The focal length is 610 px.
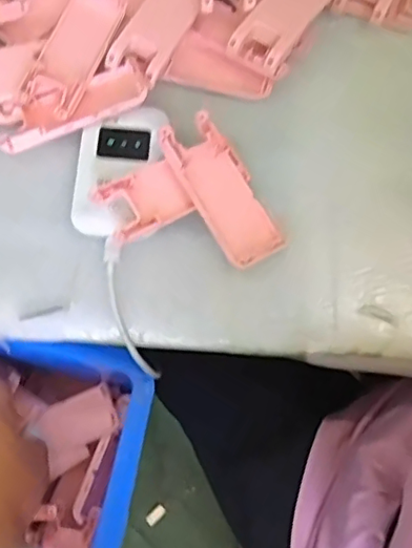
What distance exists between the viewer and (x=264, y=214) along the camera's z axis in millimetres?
397

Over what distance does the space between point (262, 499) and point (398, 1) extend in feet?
1.284

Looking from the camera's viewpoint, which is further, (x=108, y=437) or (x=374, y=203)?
(x=108, y=437)

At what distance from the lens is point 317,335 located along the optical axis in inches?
15.12

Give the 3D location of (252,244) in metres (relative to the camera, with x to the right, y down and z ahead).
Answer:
(0.029, -0.019, 0.386)

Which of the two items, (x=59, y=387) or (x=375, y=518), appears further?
(x=59, y=387)

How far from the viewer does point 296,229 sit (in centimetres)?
39.4

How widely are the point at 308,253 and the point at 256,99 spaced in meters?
0.118

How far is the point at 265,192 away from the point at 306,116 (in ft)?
0.219

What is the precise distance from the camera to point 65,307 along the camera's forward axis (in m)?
0.377

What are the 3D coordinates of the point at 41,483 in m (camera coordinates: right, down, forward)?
(-0.116, 0.147, 0.421)

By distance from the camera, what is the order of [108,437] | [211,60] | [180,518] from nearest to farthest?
1. [211,60]
2. [108,437]
3. [180,518]

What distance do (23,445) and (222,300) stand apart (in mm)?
180

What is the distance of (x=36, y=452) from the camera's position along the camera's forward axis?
17.20 inches

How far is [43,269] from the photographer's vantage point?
381mm

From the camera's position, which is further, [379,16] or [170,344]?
[379,16]

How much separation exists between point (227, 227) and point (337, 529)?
21.9 centimetres

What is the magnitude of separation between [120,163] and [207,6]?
128 millimetres

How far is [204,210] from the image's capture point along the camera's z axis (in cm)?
38.7

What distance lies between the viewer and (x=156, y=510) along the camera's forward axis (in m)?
1.046

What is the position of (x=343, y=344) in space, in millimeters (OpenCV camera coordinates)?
(85, 44, 384)

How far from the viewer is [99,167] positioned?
0.392 m

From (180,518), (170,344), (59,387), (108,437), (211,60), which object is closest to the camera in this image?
(170,344)
